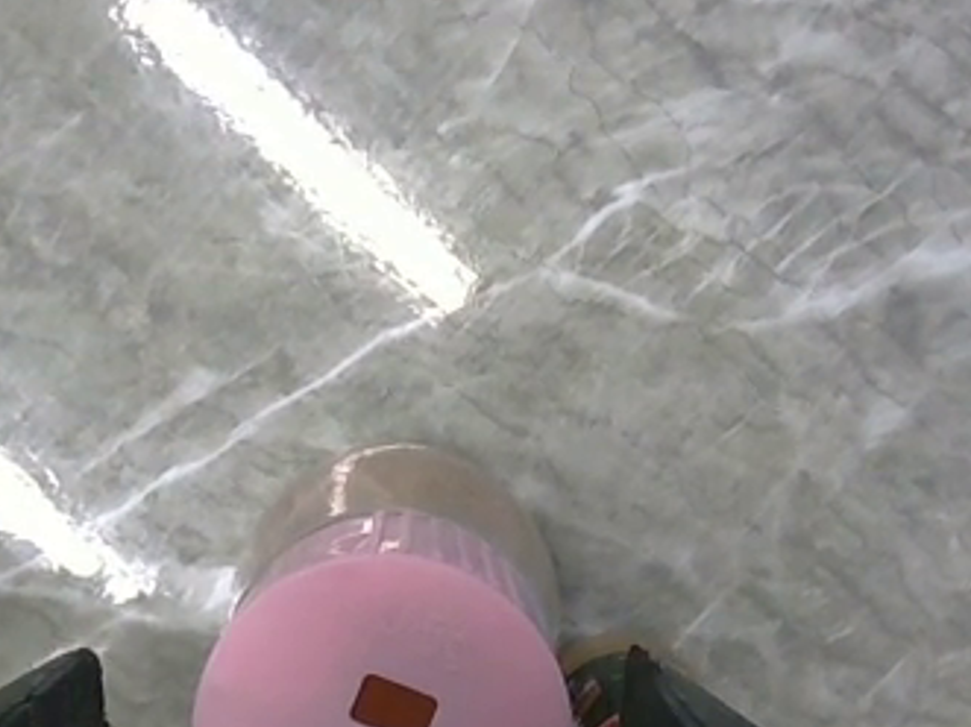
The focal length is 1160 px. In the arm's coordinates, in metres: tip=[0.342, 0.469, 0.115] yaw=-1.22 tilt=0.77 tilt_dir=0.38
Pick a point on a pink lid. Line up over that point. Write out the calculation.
Pink lid: at (379, 702)
Where the gripper would land: (354, 679)
Error right in the picture ≈ 0.004 m
Error up in the picture ≈ 0.000 m
Picture right, in the arm's axes = (cos(yaw), sin(yaw)) = (cos(-1.22), sin(-1.22)) = (0.344, -0.939)
Picture up, in the arm's axes = (-sin(yaw), cos(yaw)) = (0.939, 0.344)
Move = error right * picture right + error up * picture up = 0.004 * (0.344, -0.939) + 0.000 * (0.939, 0.344) = (0.001, -0.004) m
Target = tip + move = (0.342, 0.469) + (0.001, -0.004) = (0.343, 0.465) m
Distance to move = sqrt(0.001^2 + (-0.004)^2) = 0.004 m
Lined up already (within 0.02 m)? 0.004 < 0.02, so yes
